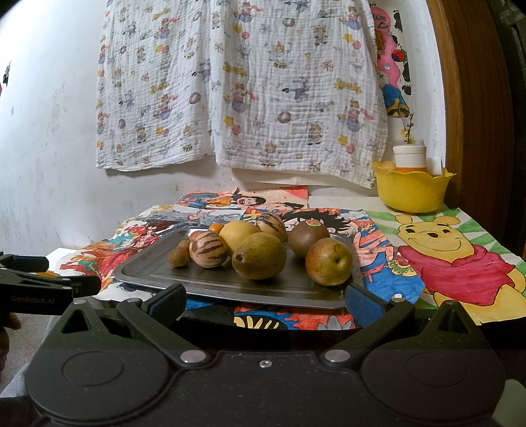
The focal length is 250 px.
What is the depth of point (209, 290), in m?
0.242
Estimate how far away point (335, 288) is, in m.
0.253
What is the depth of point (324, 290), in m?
0.253
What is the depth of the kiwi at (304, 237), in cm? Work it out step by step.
Actual size ≈ 5.2 cm
Opposite edges: (291, 249), (321, 223)
Apparent size = √((321 − 291)² + (249 − 223)²) = 40 px
Distance = focal length × actual size ÷ apparent size = 250 × 5.2 ÷ 40 = 32.5 cm
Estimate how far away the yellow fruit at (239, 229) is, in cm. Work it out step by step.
Actual size ≈ 4.2 cm
Opposite edges: (225, 243), (248, 222)
Apparent size = √((248 − 225)² + (243 − 222)²) = 31 px
Distance = focal length × actual size ÷ apparent size = 250 × 4.2 ÷ 31 = 33.9 cm
